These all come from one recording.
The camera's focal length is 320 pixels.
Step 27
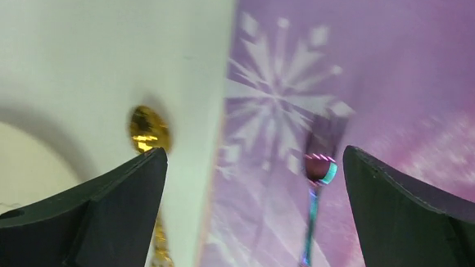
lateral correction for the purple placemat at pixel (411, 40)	Right.
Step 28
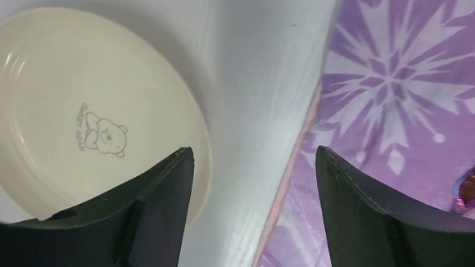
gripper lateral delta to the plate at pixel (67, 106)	Left by 149 mm.
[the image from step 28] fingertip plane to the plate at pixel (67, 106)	86 mm.
